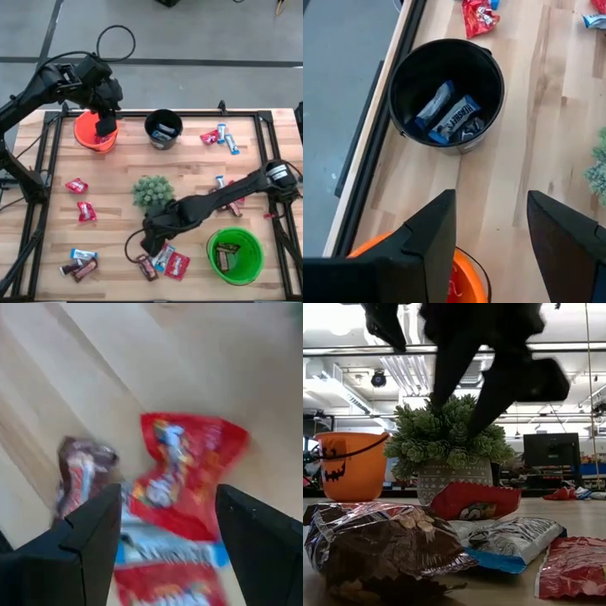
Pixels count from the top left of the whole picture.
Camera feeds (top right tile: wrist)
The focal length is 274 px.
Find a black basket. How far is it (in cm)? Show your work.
Pixel: (402, 84)
Edges: (428, 144), (463, 40)
Apparent span = √((463 - 428)² + (144 - 40)²) = 110 px
Real span ≈ 16.4 cm
Depth = focal length · real span / apparent span = 274 · 16.4 / 110 = 40.9 cm
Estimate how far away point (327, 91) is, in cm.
143.4
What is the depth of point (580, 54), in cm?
46.9
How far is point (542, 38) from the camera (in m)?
0.482
